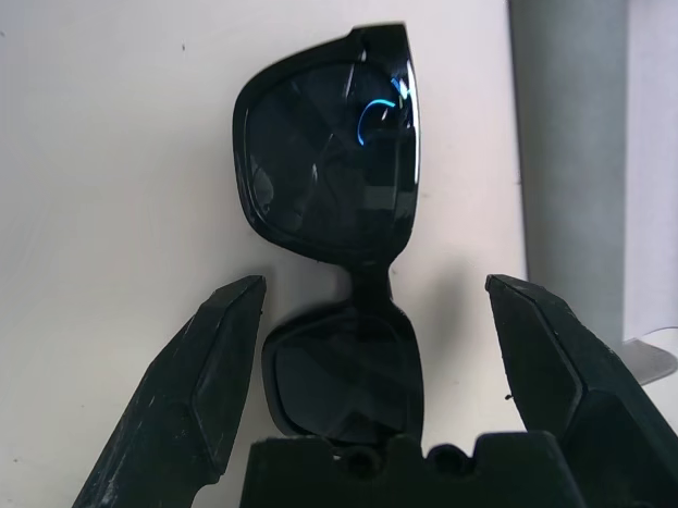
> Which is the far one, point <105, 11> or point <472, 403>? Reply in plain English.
Checking point <105, 11> against point <472, 403>, the farther from the camera turns out to be point <472, 403>.
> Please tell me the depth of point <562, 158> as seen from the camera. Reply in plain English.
The distance between the camera and point <562, 158> comes out to 0.152 meters.
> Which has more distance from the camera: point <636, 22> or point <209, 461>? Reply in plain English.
Between point <209, 461> and point <636, 22>, the more distant from the lens is point <636, 22>.
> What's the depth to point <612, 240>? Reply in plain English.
From the viewpoint of this photo, point <612, 240> is 0.159 meters away.
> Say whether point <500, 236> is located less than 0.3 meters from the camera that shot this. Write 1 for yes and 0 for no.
1
